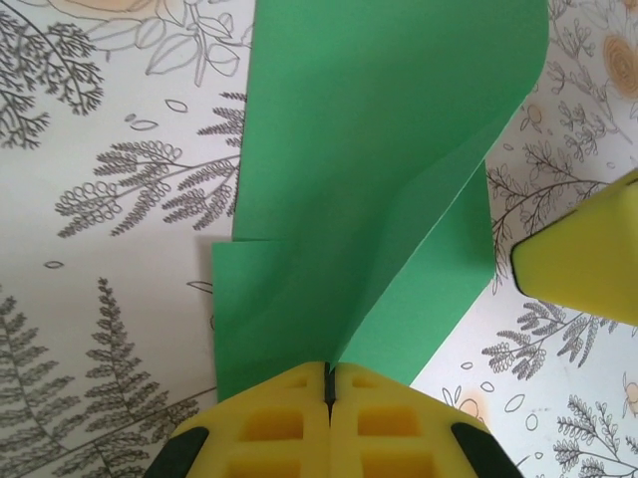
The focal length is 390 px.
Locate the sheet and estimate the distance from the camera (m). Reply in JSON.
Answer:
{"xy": [379, 149], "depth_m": 0.127}

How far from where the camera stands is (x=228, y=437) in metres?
0.06

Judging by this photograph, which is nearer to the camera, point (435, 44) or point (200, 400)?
point (200, 400)

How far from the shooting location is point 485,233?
0.15 meters

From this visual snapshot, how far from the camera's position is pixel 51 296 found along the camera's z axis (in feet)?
0.28

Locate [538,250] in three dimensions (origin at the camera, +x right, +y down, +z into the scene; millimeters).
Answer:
(60, 3, 106)

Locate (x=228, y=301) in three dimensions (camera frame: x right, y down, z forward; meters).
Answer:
(-0.024, 0.016, 0.101)

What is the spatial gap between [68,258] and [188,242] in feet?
0.09

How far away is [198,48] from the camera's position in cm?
10.8

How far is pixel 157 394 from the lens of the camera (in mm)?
90

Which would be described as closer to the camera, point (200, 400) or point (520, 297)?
point (200, 400)

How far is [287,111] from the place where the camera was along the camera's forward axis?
0.388ft

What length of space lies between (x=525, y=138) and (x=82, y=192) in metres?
0.17

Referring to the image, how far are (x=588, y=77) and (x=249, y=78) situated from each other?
0.608 feet

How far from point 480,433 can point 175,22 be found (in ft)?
0.40

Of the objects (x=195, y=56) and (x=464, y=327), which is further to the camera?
(x=464, y=327)

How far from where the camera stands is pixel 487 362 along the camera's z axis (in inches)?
5.41

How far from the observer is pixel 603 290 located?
9.2 cm
